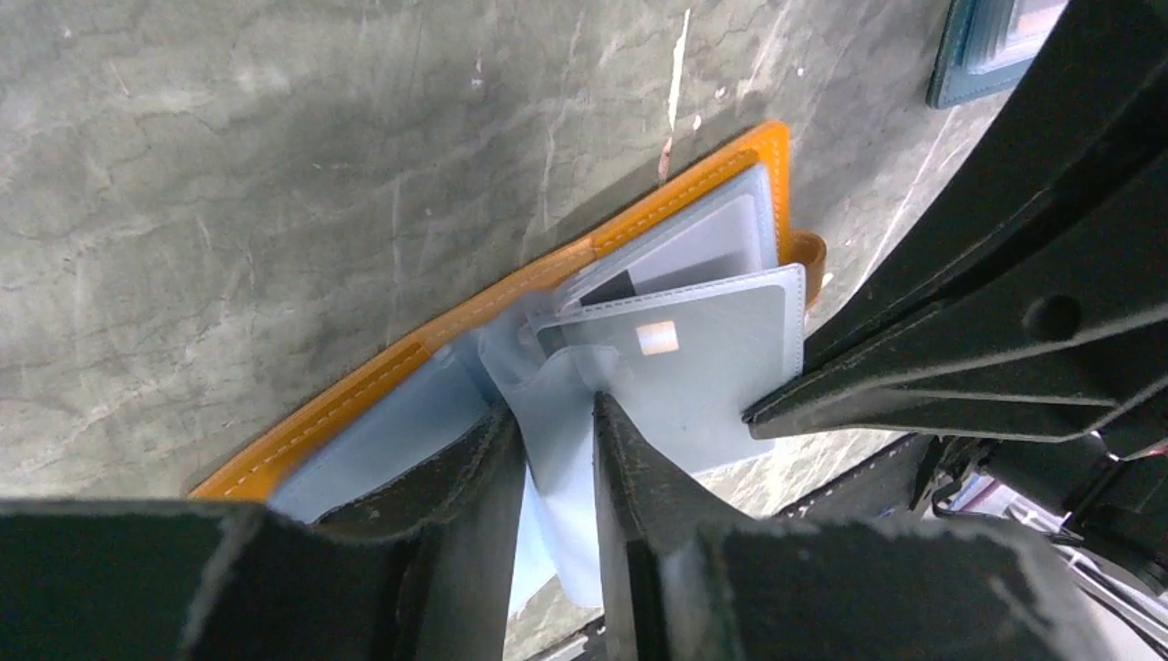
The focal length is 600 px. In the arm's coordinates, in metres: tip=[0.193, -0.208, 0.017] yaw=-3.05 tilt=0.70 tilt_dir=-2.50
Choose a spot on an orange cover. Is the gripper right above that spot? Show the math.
Orange cover: pixel (256, 468)
Going straight down, the gripper lands at: (558, 403)
Gap right in the image: about -0.067 m
Gap up in the image: about 0.005 m (as if seen from straight overhead; perspective puts the point's pixel below the landing spot)
Image right, in the arm's axes = (cos(yaw), sin(yaw)) = (cos(-3.05), sin(-3.05)) = (-0.996, -0.091)
Image up, in the arm's axes = (-sin(yaw), cos(yaw)) = (0.091, -0.996)
Move = gap right * image right + gap up * image up = -0.067 * (-0.996, -0.091) + 0.005 * (0.091, -0.996) = (0.067, 0.001) m
Goal = tip + move = (0.193, -0.208) + (0.067, 0.001) = (0.260, -0.207) m
Distance to move = sqrt(0.067^2 + 0.001^2) = 0.067 m
Lined up (within 0.02 m)? 0.067 >= 0.02, so no
